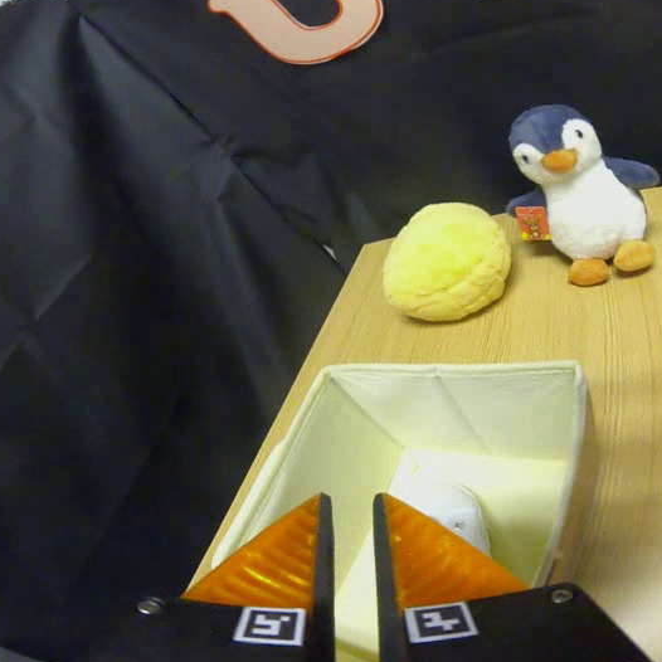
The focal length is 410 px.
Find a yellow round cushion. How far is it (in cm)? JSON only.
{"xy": [446, 262], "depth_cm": 45.2}
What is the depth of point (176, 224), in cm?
86.4
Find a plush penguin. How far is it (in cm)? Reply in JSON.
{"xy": [580, 195], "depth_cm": 38.2}
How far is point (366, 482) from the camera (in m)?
0.354
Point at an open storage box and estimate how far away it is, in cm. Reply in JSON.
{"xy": [521, 414], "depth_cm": 26.5}
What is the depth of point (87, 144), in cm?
70.4
